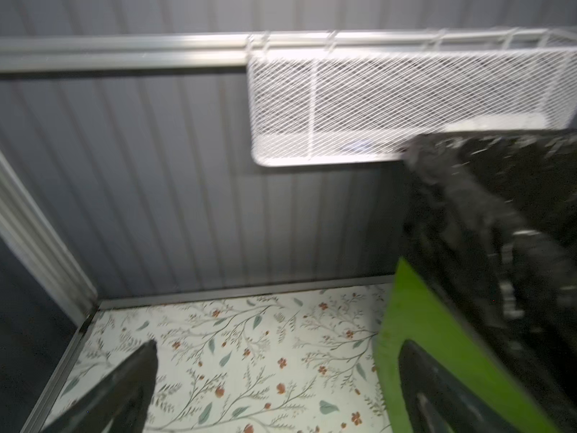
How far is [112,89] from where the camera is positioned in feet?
1.094

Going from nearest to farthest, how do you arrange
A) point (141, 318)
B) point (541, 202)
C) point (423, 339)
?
point (423, 339)
point (541, 202)
point (141, 318)

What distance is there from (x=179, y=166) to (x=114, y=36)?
0.178 m

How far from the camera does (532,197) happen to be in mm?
317

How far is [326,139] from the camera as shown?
0.939 ft

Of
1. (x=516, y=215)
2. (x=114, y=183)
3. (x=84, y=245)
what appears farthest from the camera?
(x=84, y=245)

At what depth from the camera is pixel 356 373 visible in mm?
443

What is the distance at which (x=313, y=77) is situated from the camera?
24.6 centimetres

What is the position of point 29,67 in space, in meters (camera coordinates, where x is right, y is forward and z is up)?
(-0.338, 0.299, 0.181)

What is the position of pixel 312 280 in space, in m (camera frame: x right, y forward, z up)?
(0.059, 0.627, -0.154)

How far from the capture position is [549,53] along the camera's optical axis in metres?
0.303

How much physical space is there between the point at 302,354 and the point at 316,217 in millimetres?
251

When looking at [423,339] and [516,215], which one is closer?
[516,215]

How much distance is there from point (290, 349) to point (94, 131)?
48.8 centimetres

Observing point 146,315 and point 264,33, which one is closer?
point 264,33

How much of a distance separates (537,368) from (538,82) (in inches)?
13.78

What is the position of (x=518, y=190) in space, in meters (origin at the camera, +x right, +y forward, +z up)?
(0.280, 0.311, 0.029)

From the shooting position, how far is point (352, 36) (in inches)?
12.84

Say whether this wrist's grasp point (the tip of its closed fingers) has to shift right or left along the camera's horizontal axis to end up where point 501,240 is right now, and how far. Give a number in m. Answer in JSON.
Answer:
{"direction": "right", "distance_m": 0.130}

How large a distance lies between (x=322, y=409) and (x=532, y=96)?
0.515m

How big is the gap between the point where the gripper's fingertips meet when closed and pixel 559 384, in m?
0.151

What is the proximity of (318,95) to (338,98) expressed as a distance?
26 millimetres

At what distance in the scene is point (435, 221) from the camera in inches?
8.44

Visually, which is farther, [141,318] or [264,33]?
[141,318]

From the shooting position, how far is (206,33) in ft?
1.032

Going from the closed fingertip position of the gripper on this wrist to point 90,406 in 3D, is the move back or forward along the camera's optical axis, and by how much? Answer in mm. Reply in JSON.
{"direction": "back", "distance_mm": 32}

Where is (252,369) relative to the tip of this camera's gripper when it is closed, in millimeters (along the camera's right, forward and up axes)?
(-62, 349, -212)
